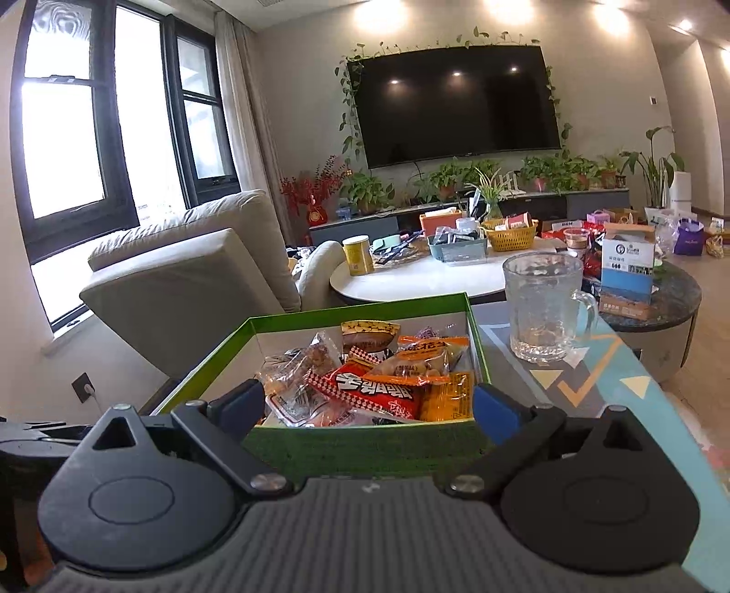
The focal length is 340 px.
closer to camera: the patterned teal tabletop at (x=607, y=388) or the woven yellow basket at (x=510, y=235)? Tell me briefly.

The patterned teal tabletop, it seems.

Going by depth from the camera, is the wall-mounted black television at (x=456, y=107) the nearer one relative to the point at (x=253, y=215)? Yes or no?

No.

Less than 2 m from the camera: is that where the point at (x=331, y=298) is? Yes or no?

Yes.

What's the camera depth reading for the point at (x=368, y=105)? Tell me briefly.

Roughly 2.25 m from the viewpoint.

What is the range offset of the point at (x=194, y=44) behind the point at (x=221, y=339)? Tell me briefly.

0.87 m behind.

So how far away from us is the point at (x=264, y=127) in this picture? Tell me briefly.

Estimated at 2.26 m.

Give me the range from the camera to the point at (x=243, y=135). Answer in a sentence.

The point at (x=243, y=135) sits about 2.09 m away.

